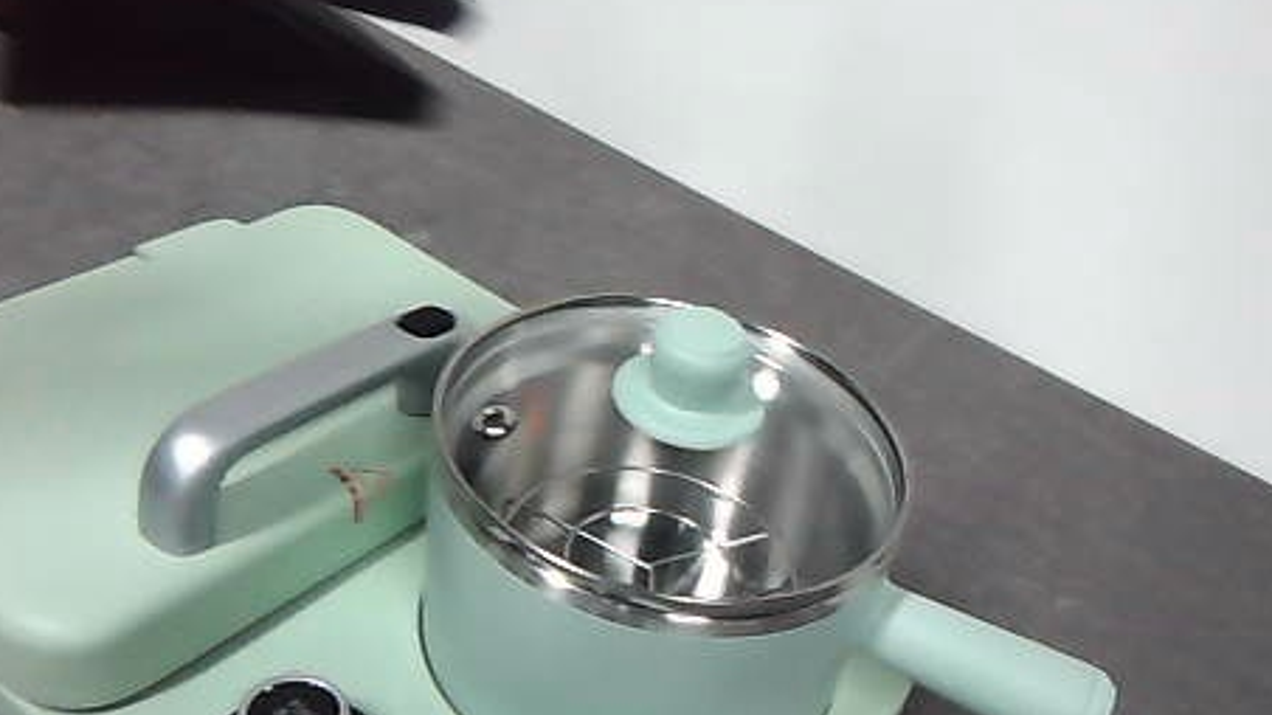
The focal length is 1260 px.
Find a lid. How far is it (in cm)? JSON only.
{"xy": [654, 505], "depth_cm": 46.9}
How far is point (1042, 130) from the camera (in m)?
0.73
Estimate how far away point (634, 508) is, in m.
0.47
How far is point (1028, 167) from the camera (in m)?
0.74
